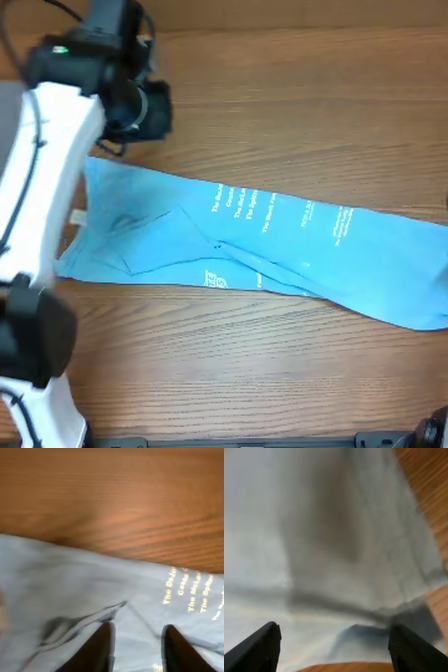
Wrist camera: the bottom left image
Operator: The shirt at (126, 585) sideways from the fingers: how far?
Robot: Left by 1.8 centimeters.
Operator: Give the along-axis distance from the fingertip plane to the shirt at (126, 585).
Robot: About 17.2 centimeters.
